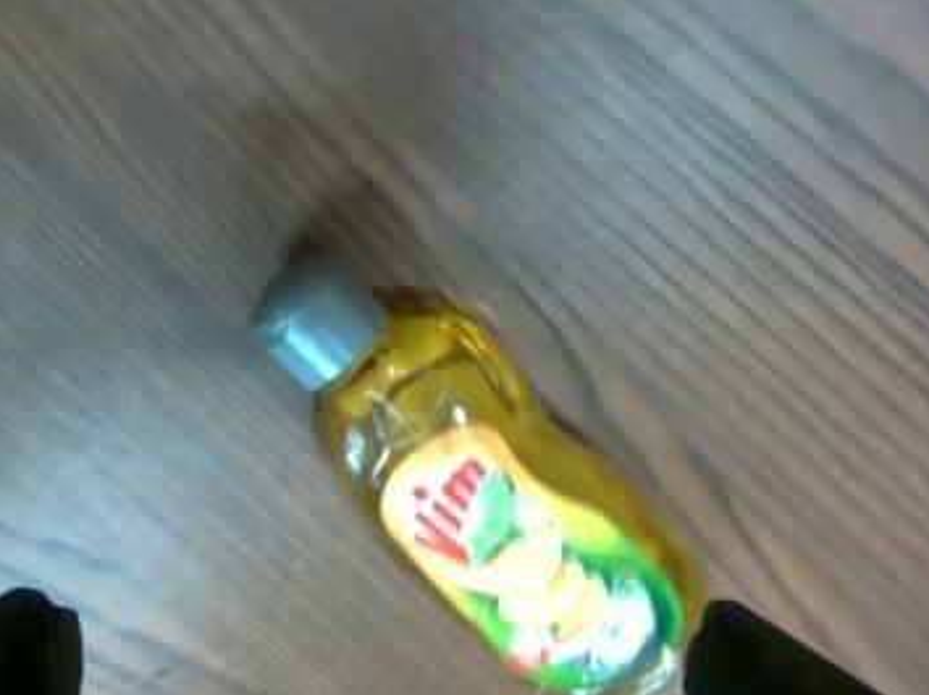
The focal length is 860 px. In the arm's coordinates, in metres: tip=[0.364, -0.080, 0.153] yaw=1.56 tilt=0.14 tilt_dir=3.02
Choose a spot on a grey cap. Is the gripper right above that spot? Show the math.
Grey cap: at (316, 316)
Spot straight below the gripper: (365, 313)
Error right in the image ≈ -0.012 m
Error up in the image ≈ 0.000 m
Image right, in the arm's axes = (cos(yaw), sin(yaw)) = (cos(1.56), sin(1.56)) = (0.011, 1.000)
Image up, in the arm's axes = (-sin(yaw), cos(yaw)) = (-1.000, 0.011)
Move = error right · image right + error up · image up = -0.012 · (0.011, 1.000) + 0.000 · (-1.000, 0.011) = (0.000, -0.012) m
Target = tip + move = (0.364, -0.080) + (0.000, -0.012) = (0.364, -0.092) m
Length of the move = √(0.000² + (-0.012)²) = 0.012 m
Lined up (within 0.02 m)? 0.012 < 0.02, so yes
